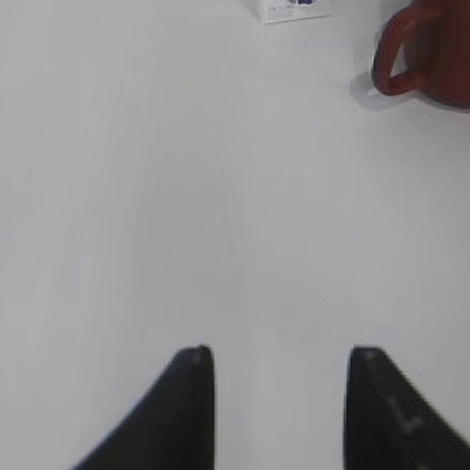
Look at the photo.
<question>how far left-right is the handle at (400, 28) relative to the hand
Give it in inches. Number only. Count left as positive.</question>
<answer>-2.9</answer>
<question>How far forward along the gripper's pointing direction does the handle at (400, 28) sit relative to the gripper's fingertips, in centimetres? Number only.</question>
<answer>31.8</answer>
